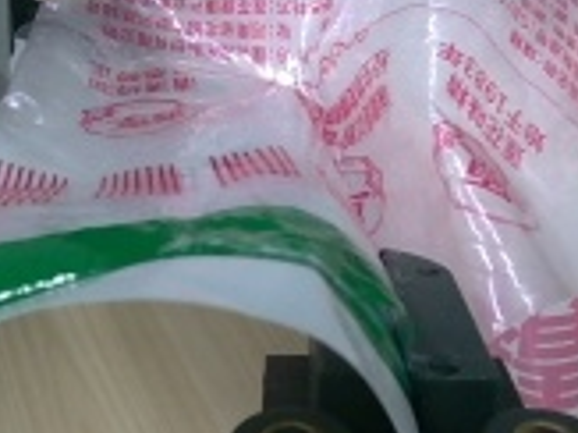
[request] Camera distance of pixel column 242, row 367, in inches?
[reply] approximately 10.5 inches
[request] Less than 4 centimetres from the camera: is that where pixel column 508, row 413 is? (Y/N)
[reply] N
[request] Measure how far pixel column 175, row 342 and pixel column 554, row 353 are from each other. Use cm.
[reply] approximately 18.0 centimetres
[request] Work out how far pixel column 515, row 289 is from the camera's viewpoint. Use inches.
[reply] approximately 4.8 inches
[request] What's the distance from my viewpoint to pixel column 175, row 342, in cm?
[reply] approximately 27.7 centimetres
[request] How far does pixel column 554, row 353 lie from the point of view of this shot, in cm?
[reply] approximately 11.9 centimetres
